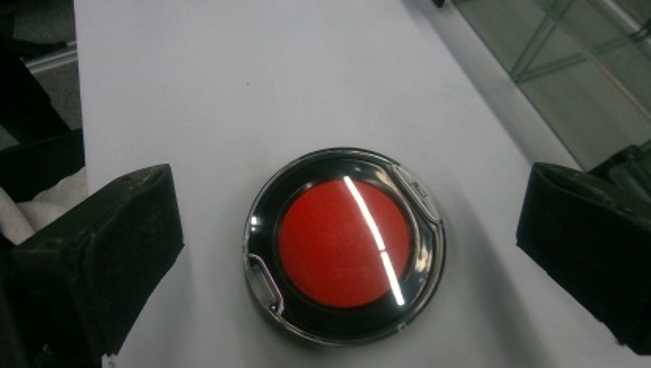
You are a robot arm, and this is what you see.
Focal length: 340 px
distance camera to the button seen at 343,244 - 11 cm
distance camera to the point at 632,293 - 6 cm
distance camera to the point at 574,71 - 13 cm
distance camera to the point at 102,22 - 16 cm
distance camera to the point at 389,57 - 14 cm
